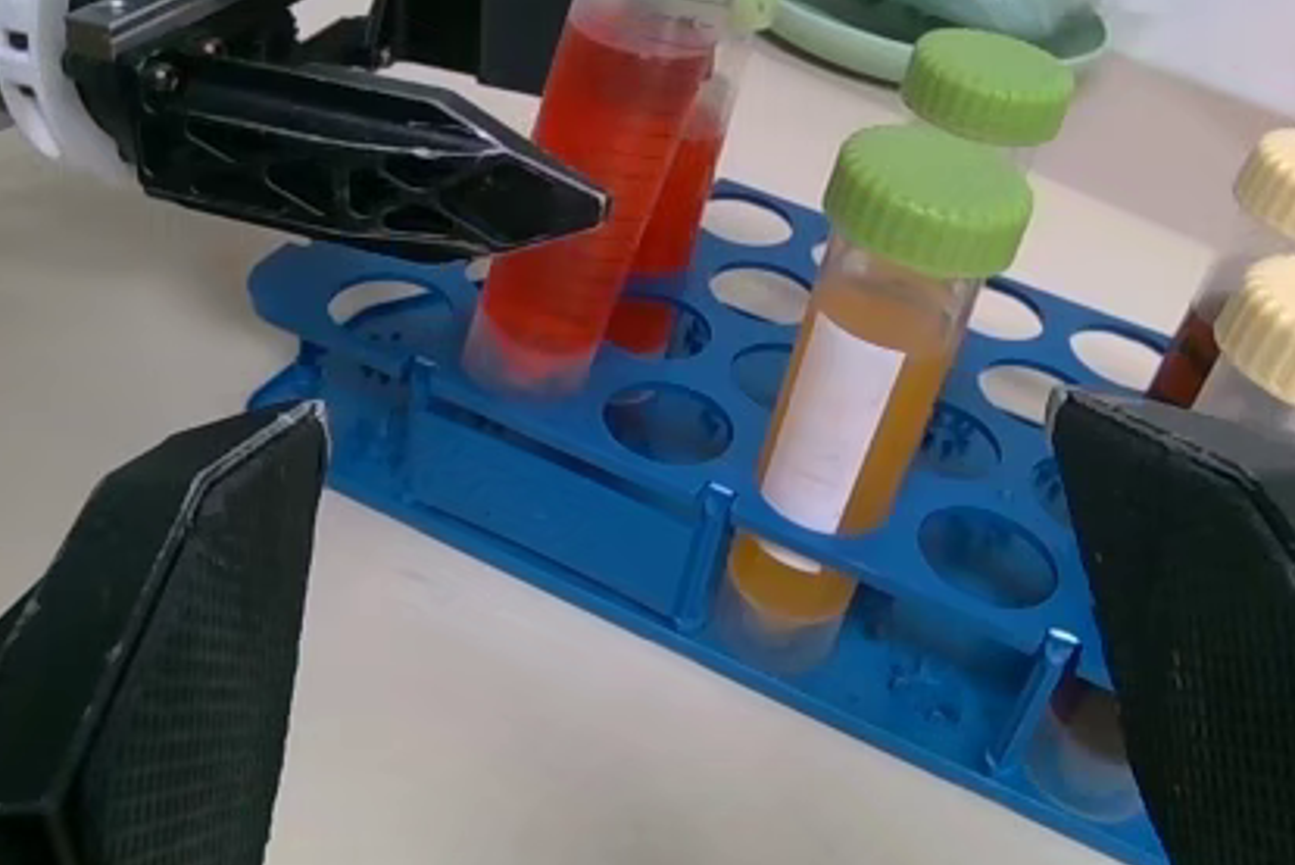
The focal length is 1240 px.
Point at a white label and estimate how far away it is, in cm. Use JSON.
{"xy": [844, 388], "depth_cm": 21.5}
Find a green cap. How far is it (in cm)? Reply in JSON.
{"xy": [934, 201], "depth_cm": 19.6}
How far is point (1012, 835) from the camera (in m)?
0.248
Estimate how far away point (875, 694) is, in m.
0.250
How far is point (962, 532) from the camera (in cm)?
25.2
